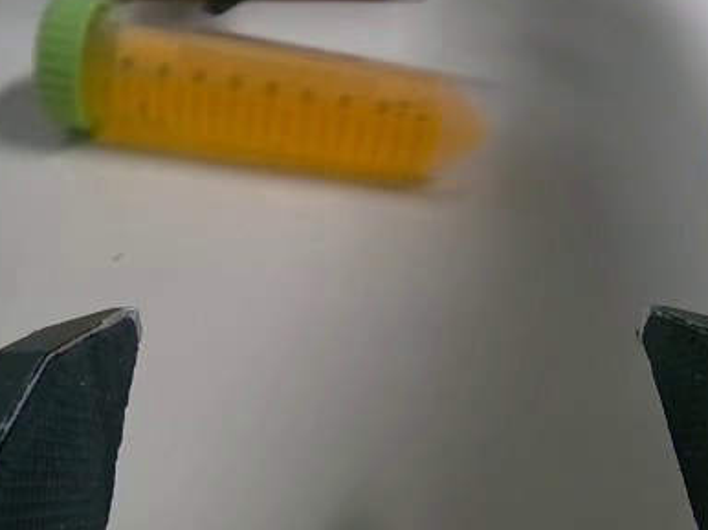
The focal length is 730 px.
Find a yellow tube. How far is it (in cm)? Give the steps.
Position in the image: (200, 94)
Edge pixels: (37, 56), (465, 152)
Apparent size = √((465 − 37)² + (152 − 56)²) = 439 px
Real size ≈ 11.0 cm
Distance = focal length × real size / apparent size = 730 × 11.0 / 439 = 18.3 cm
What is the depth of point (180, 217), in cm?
18.1
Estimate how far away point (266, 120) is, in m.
0.18
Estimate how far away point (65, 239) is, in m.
0.17
